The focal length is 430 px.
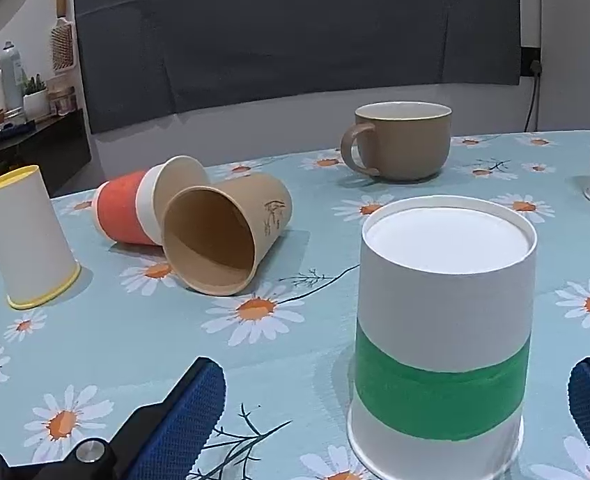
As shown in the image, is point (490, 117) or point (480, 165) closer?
point (480, 165)

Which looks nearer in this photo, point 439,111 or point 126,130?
point 439,111

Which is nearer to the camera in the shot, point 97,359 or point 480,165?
point 97,359

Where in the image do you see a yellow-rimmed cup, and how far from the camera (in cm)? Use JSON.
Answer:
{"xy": [26, 242], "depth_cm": 27.3}

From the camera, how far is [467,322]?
104mm

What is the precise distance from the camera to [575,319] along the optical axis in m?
0.197

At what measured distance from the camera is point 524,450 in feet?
0.448

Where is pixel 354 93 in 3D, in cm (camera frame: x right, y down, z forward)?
(13.6, -36.3, 101.3)

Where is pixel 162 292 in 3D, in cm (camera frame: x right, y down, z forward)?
(-9.1, 3.5, 28.2)

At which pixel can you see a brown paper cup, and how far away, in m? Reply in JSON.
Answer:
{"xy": [227, 235], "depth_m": 0.311}

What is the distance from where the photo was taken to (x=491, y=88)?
103.7cm

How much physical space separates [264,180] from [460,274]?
0.220 metres

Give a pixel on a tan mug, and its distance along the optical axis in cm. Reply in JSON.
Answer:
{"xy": [400, 140], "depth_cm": 38.1}

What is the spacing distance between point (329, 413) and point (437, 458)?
0.060 m

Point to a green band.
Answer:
[442,404]

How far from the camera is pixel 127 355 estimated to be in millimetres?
226

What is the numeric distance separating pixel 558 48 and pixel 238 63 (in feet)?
2.740

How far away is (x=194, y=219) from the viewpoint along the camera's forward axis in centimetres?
28.4

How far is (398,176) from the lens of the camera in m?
0.405

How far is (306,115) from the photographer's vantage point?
3.372 ft

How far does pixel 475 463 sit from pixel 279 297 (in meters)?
0.159
